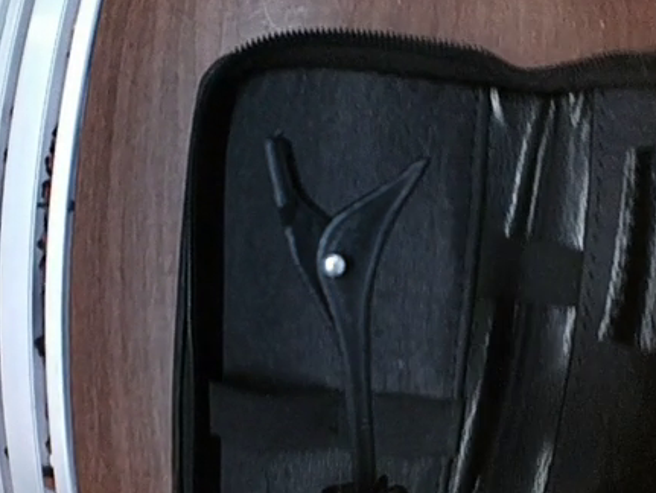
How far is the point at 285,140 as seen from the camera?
0.152 m

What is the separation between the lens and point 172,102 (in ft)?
0.568

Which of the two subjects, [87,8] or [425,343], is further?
[87,8]

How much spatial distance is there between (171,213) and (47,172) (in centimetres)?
6.3

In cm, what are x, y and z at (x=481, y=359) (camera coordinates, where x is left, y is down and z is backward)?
(-4.4, 3.3, -14.2)

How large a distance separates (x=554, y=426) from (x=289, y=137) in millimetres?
116

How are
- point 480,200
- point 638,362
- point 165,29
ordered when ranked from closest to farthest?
point 638,362
point 480,200
point 165,29

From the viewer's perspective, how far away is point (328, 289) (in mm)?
90

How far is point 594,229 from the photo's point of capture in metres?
0.129

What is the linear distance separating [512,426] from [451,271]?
0.050 metres

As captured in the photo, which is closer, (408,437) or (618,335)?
(618,335)

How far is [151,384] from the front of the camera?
177mm

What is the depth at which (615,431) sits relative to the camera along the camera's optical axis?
0.400 ft

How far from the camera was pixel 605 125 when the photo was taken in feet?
0.419

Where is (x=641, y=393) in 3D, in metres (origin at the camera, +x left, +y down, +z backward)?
(-0.084, 0.040, -0.118)

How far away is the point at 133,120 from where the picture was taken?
17.7 centimetres

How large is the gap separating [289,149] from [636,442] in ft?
0.431

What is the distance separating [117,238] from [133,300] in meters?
0.023

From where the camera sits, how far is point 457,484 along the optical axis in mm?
143

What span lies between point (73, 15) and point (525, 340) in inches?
8.28

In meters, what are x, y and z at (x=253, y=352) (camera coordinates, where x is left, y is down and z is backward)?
(0.023, 0.032, -0.154)

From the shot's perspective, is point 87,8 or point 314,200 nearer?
point 314,200

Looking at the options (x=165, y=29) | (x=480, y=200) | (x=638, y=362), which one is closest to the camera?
(x=638, y=362)
